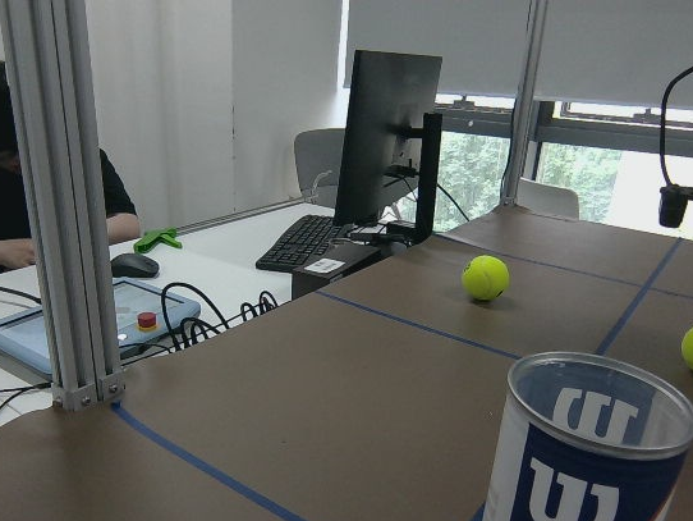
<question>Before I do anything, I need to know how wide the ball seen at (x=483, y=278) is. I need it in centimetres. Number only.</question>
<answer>6.6</answer>
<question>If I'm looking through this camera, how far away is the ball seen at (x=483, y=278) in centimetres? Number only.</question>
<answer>88.2</answer>
